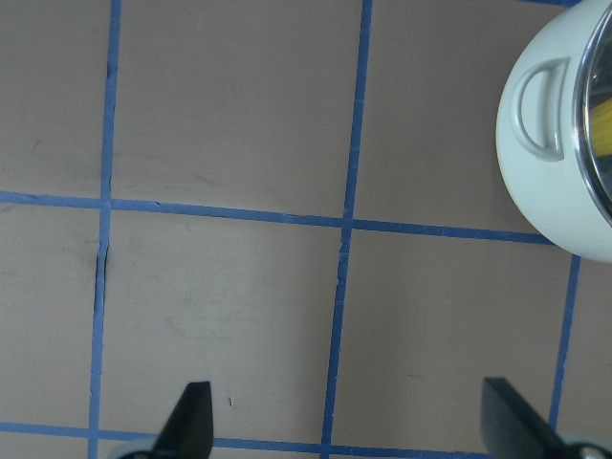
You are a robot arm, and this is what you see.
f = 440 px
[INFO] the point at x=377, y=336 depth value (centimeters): 46
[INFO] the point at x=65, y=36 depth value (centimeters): 42
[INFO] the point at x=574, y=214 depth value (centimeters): 34
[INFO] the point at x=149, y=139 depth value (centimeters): 43
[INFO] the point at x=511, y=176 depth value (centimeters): 42
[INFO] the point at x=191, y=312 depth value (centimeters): 45
